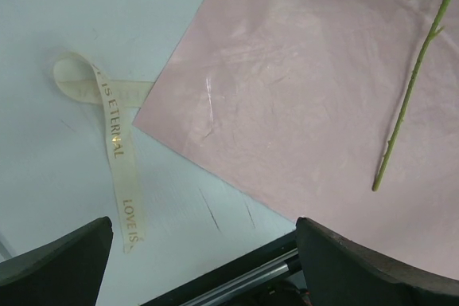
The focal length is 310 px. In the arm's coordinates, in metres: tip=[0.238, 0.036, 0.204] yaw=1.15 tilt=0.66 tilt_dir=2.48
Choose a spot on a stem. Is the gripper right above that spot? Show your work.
Stem: pixel (422, 50)
Spot straight below the gripper: (173, 162)
Offset right in the image ≈ 0.279 m
Offset up in the image ≈ 0.117 m
Image right, in the arm's axes = (cos(yaw), sin(yaw)) = (cos(1.15), sin(1.15)) = (0.408, 0.913)
Image up, in the arm's axes = (-sin(yaw), cos(yaw)) = (-0.913, 0.408)
Move = offset right × image right + offset up × image up = 0.279 × (0.408, 0.913) + 0.117 × (-0.913, 0.408) = (0.007, 0.302) m
Goal = tip + move = (0.238, 0.036) + (0.007, 0.302) = (0.245, 0.338) m
Length of the move = √(0.007² + 0.302²) = 0.302 m
Lined up (within 0.02 m)? 0.302 ≥ 0.02, so no
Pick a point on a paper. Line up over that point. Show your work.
Paper: pixel (278, 92)
Spot straight below the gripper: (173, 162)
Offset right in the image ≈ 0.113 m
Offset up in the image ≈ 0.071 m
Image right, in the arm's axes = (cos(yaw), sin(yaw)) = (cos(1.15), sin(1.15)) = (0.408, 0.913)
Image up, in the arm's axes = (-sin(yaw), cos(yaw)) = (-0.913, 0.408)
Move = offset right × image right + offset up × image up = 0.113 × (0.408, 0.913) + 0.071 × (-0.913, 0.408) = (-0.019, 0.132) m
Goal = tip + move = (0.238, 0.036) + (-0.019, 0.132) = (0.219, 0.168) m
Length of the move = √((-0.019)² + 0.132²) = 0.133 m
Lined up before moving (within 0.02 m)? 0.133 ≥ 0.02, so no
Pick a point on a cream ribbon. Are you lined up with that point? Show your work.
Cream ribbon: pixel (117, 96)
Spot straight below the gripper: (173, 162)
Offset right in the image ≈ -0.052 m
Offset up in the image ≈ 0.068 m
Image right, in the arm's axes = (cos(yaw), sin(yaw)) = (cos(1.15), sin(1.15)) = (0.408, 0.913)
Image up, in the arm's axes = (-sin(yaw), cos(yaw)) = (-0.913, 0.408)
Move = offset right × image right + offset up × image up = -0.052 × (0.408, 0.913) + 0.068 × (-0.913, 0.408) = (-0.083, -0.020) m
Goal = tip + move = (0.238, 0.036) + (-0.083, -0.020) = (0.155, 0.016) m
Length of the move = √((-0.083)² + (-0.020)²) = 0.085 m
Lined up (within 0.02 m)? 0.085 ≥ 0.02, so no
